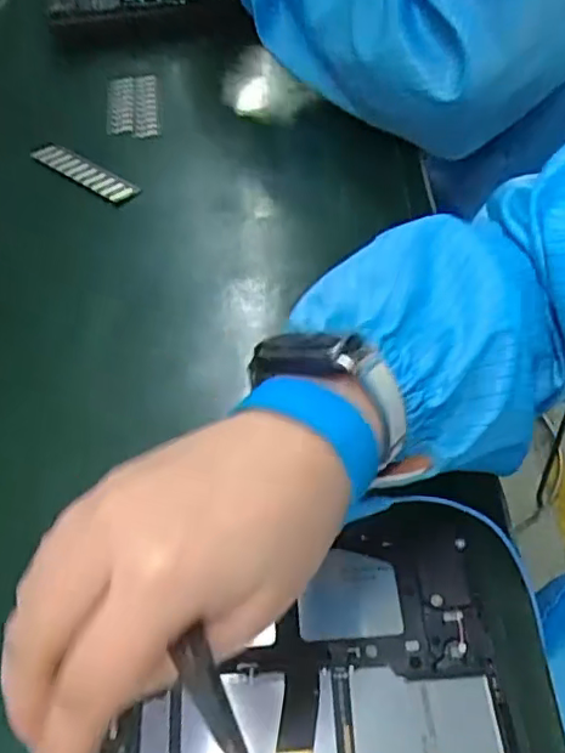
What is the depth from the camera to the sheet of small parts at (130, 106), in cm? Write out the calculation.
Edge pixels: (141, 74), (141, 139)
Real span across the line of sight ≈ 5.4 cm
Span in pixels = 139 - 74 = 65 px
Focal length ≈ 700 px
Depth = focal length · real span / span in pixels = 700 · 5.4 / 65 = 58.2 cm
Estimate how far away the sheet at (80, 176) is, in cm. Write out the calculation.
Edge pixels: (36, 148), (130, 200)
Real span across the line of sight ≈ 8.1 cm
Span in pixels = √((130 - 36)² + (200 - 148)²) = 107 px
Depth = focal length · real span / span in pixels = 700 · 8.1 / 107 = 53.0 cm
